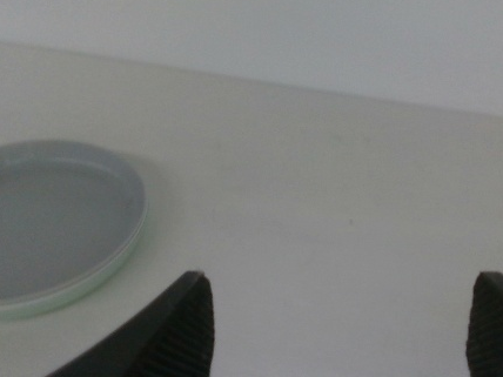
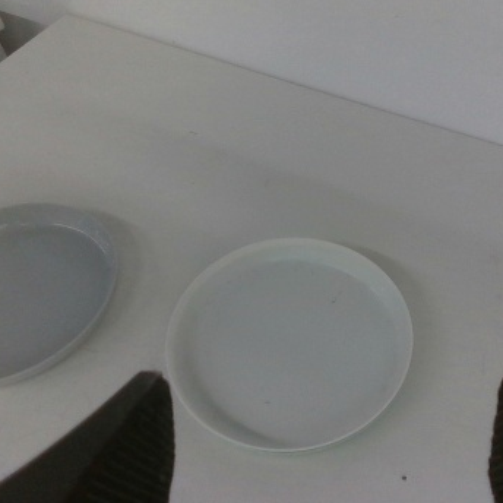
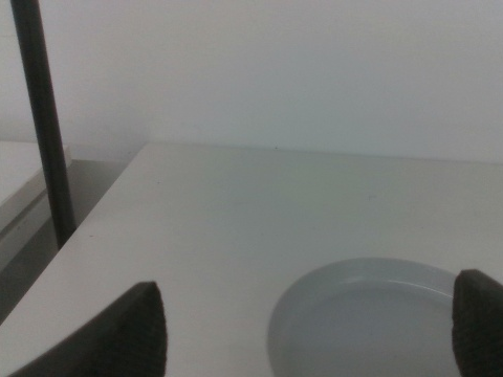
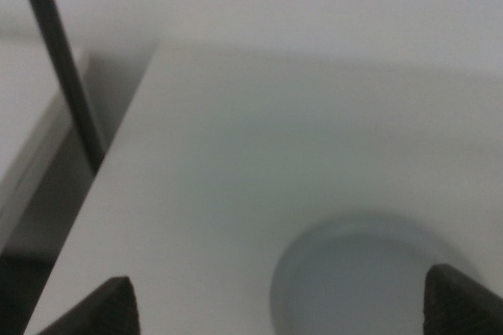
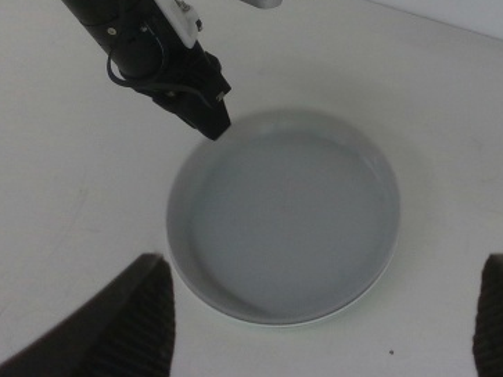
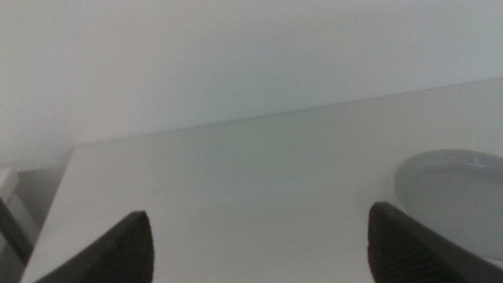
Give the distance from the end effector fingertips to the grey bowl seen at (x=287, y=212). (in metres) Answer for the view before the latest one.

0.400 m

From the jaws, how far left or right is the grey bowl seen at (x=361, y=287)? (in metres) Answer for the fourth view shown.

right: 0.073 m

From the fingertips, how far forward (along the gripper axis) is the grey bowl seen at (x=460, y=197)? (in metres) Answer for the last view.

0.294 m

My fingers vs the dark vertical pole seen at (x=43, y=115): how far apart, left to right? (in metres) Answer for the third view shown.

left: 0.213 m

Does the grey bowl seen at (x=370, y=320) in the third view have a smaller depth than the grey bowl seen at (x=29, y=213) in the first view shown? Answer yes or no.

yes

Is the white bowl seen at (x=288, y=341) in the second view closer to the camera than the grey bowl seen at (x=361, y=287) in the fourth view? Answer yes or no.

no

